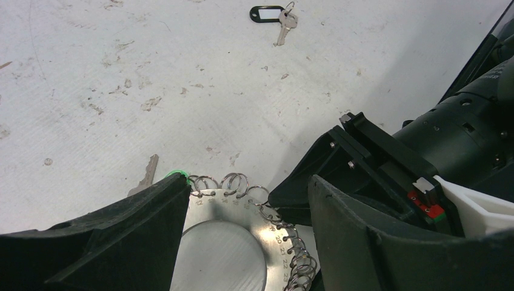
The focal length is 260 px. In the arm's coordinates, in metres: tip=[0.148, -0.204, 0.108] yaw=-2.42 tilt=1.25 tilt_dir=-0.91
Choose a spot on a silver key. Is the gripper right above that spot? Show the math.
Silver key: at (288, 18)
Where the gripper would land: (230, 204)
Error right in the picture ≈ 0.062 m
Error up in the picture ≈ 0.233 m
Picture right, in the arm's axes = (cos(yaw), sin(yaw)) = (cos(-2.42), sin(-2.42)) = (-0.751, -0.661)
Picture up, in the arm's axes = (-sin(yaw), cos(yaw)) = (0.661, -0.751)
Move = error right · picture right + error up · picture up = 0.062 · (-0.751, -0.661) + 0.233 · (0.661, -0.751) = (0.107, -0.216) m
New position = tip + move = (0.148, -0.204) + (0.107, -0.216) = (0.255, -0.420) m
Distance to move = √(0.107² + (-0.216)²) = 0.241 m
Lined up (within 0.02 m)? 0.241 ≥ 0.02, so no
